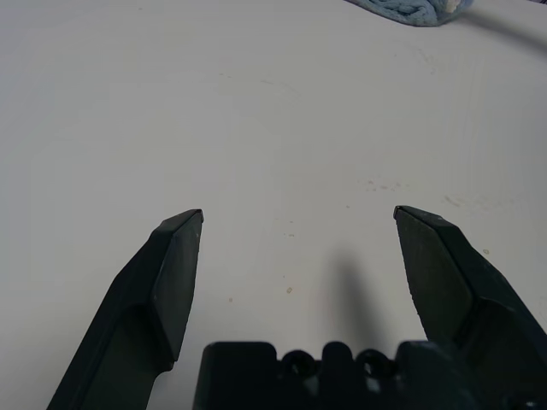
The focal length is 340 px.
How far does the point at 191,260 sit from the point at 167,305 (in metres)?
0.025

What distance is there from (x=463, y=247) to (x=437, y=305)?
0.060 ft

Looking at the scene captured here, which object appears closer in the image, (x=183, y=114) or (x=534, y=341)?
(x=534, y=341)

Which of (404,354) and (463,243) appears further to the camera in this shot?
(463,243)

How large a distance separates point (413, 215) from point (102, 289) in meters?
0.133

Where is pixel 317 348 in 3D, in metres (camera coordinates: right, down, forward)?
(0.019, 0.063, 0.149)

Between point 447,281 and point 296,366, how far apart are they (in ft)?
0.175

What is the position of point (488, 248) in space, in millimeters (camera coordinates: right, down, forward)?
(130, 25, 204)

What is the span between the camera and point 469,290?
0.083 m

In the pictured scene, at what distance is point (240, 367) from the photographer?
0.060 meters

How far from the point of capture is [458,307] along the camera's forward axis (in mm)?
86

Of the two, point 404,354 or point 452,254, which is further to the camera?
point 452,254

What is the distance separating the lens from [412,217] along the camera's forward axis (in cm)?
11.6

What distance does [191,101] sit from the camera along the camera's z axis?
246 mm

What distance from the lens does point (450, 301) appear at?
89 millimetres

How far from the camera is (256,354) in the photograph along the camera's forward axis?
6.3cm

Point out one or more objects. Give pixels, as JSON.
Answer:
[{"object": "faint dried trail", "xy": [380, 184]}]

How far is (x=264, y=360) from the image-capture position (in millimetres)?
61
